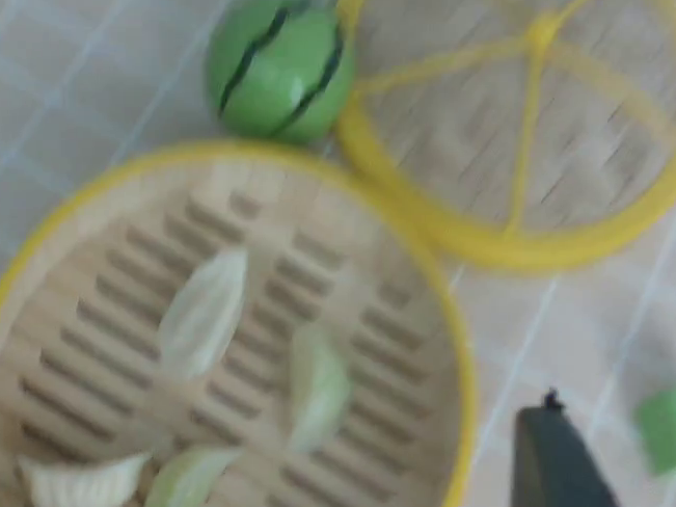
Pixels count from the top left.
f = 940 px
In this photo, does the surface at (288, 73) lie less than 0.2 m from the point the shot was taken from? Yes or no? No
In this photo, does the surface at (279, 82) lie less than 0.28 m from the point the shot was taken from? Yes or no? No
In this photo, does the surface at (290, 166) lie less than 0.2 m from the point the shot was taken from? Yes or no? No
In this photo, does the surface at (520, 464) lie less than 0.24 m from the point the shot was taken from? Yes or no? Yes
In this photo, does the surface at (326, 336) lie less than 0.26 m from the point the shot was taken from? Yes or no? No
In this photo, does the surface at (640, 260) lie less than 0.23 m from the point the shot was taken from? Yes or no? No
